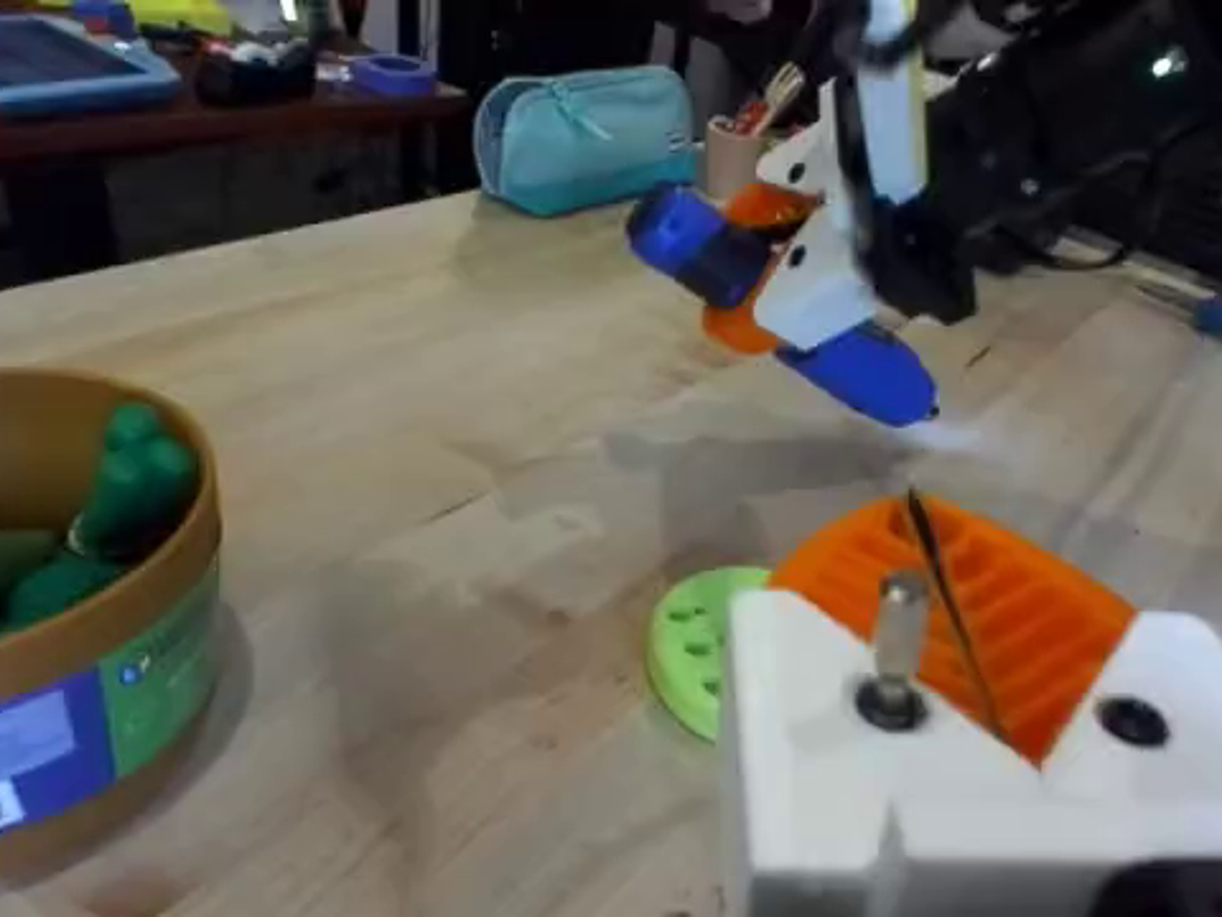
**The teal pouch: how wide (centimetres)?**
The teal pouch has a width of 11.0 centimeters.

